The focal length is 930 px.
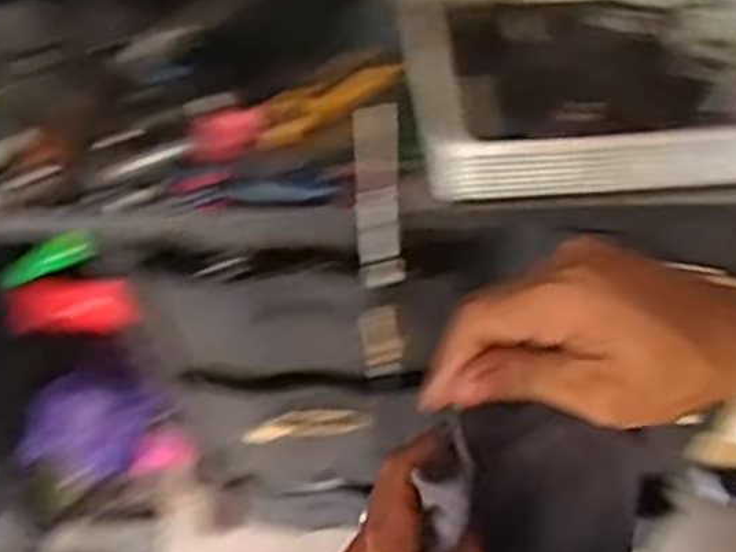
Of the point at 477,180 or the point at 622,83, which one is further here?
the point at 622,83

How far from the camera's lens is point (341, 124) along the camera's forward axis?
84.8 cm

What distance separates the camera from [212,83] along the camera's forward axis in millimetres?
877

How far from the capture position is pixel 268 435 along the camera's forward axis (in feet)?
3.367

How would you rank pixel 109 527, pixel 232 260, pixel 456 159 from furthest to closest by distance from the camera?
pixel 109 527, pixel 232 260, pixel 456 159

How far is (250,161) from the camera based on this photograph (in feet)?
2.820

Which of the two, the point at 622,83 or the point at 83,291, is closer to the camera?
the point at 622,83

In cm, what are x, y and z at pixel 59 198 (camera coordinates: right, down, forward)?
(-26.1, -6.6, 80.2)

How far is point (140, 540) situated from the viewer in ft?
4.956

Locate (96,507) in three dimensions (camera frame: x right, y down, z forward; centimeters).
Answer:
(-42.9, 36.6, 151.9)

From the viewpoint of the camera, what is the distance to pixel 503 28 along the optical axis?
2.906 feet

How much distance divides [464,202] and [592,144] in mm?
121

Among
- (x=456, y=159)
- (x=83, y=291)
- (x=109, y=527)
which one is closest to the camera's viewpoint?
(x=456, y=159)

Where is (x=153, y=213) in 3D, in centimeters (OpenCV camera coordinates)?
(-18.2, -5.3, 80.1)

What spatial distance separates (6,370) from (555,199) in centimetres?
91.9

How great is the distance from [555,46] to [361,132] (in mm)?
246

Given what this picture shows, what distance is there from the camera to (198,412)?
1239 mm

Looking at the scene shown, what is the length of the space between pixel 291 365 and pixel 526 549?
56.2 cm

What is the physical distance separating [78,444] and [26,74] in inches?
25.50

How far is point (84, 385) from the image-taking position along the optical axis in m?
1.294

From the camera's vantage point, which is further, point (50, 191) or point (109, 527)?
point (109, 527)

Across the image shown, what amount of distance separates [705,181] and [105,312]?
2.903ft

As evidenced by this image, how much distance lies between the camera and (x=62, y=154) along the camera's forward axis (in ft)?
2.678
